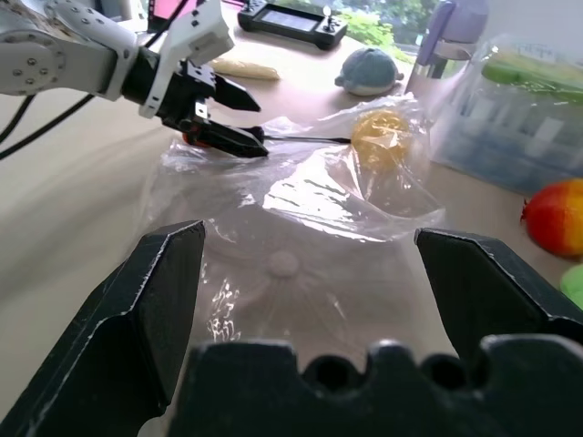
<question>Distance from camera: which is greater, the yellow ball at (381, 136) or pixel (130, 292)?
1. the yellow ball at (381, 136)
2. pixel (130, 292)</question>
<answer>1</answer>
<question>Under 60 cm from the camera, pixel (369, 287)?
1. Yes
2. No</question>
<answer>1</answer>
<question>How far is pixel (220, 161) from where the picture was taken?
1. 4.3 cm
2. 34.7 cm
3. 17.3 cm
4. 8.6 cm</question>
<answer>2</answer>
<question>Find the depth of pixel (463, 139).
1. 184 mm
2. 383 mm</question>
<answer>2</answer>
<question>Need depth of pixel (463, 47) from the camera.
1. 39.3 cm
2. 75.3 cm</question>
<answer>1</answer>
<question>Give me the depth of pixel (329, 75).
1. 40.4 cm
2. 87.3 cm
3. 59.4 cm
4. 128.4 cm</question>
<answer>3</answer>
